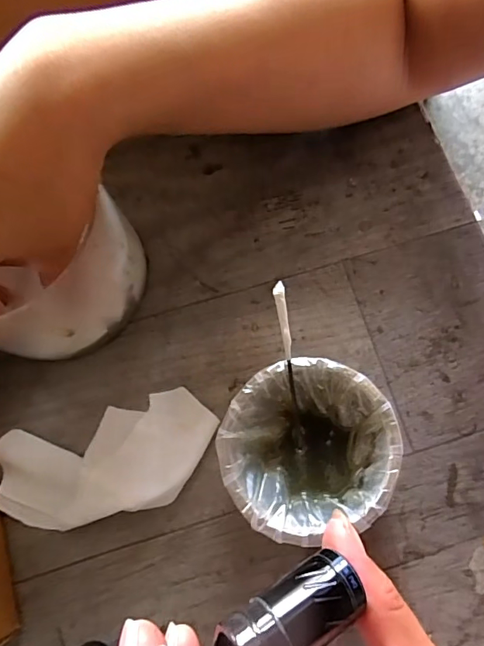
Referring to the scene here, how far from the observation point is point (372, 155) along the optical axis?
30.5cm

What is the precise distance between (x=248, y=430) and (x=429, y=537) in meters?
0.12

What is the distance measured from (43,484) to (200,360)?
4.32 inches

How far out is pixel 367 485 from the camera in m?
0.21

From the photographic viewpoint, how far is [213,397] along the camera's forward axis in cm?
27.0

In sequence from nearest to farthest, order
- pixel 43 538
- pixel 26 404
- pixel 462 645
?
pixel 462 645 → pixel 43 538 → pixel 26 404

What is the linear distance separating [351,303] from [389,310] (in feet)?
0.08

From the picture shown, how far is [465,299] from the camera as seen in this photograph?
0.27 meters

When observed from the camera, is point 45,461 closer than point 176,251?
Yes

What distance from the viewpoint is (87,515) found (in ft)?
0.81

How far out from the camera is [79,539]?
0.26m

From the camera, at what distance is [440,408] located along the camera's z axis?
247mm

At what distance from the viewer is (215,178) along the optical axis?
1.047 ft

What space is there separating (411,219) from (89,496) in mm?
254

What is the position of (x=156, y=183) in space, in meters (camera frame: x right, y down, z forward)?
(-0.053, -0.093, 0.325)

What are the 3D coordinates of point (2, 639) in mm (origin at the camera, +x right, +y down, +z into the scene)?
(-115, 159, 234)

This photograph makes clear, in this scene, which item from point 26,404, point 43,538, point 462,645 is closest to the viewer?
point 462,645

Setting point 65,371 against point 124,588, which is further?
point 65,371

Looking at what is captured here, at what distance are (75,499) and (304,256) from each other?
0.634 feet

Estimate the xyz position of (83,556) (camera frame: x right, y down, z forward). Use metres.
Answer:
(-0.083, 0.130, 0.254)

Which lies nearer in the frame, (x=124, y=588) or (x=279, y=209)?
(x=124, y=588)

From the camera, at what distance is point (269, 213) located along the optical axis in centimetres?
30.4

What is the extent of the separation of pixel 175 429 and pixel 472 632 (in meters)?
0.19
